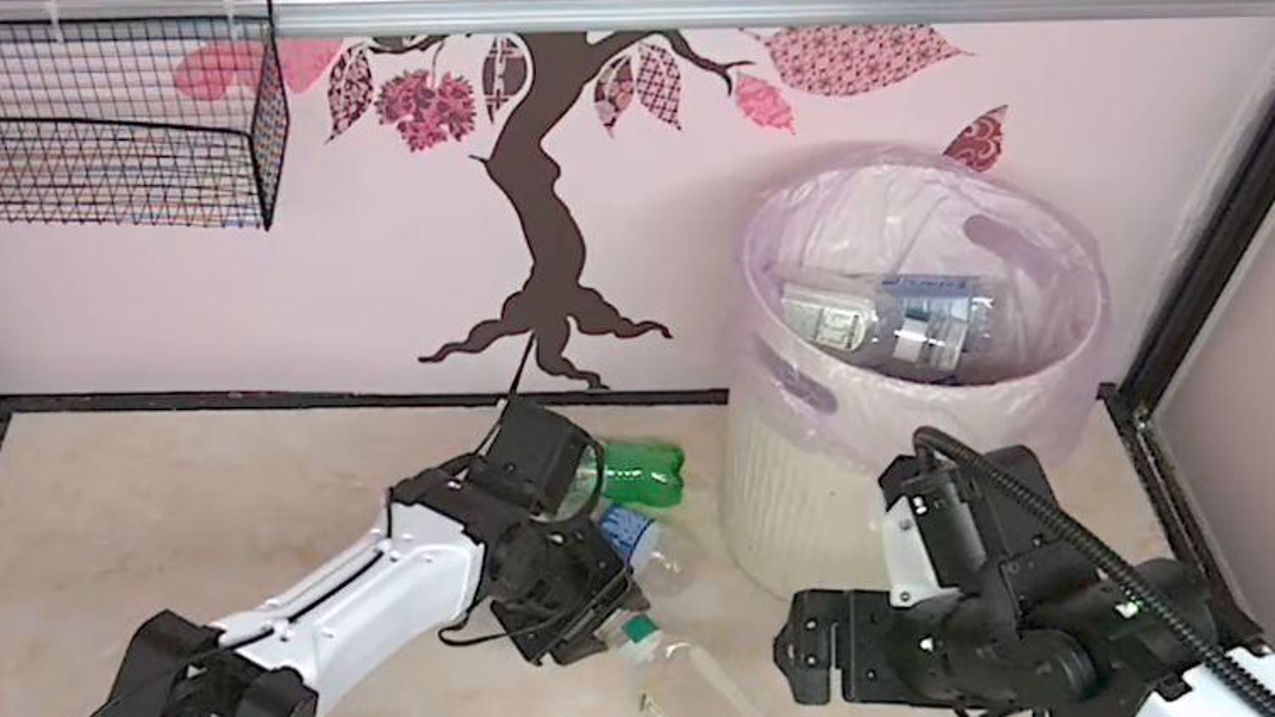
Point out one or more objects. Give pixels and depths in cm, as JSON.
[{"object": "black wire basket", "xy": [136, 92], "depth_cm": 96.7}]
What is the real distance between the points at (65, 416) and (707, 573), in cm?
67.3
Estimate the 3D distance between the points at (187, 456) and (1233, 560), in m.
0.999
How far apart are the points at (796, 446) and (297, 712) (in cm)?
48.0
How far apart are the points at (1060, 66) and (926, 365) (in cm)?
29.4
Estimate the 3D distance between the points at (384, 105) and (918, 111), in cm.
45.7
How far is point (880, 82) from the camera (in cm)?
104.1
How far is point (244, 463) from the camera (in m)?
1.198
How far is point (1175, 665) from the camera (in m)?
0.518
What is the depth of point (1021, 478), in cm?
59.8
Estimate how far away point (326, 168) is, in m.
1.087
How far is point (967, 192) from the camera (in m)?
0.988
